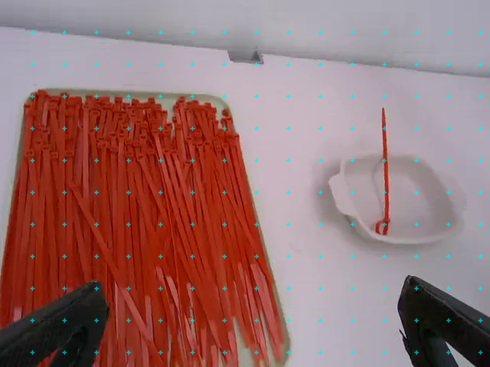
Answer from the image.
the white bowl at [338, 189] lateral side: right
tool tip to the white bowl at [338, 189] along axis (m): 0.282
